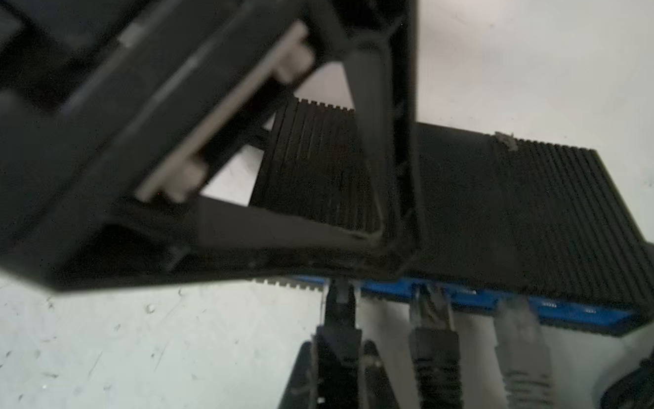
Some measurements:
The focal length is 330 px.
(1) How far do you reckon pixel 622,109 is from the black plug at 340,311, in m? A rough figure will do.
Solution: 0.23 m
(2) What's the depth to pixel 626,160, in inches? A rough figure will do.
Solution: 7 in
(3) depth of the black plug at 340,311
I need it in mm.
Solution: 102 mm
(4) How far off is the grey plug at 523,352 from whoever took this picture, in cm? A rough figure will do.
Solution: 10 cm
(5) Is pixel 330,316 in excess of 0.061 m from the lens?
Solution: yes
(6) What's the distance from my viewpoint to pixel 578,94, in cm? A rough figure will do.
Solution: 21 cm
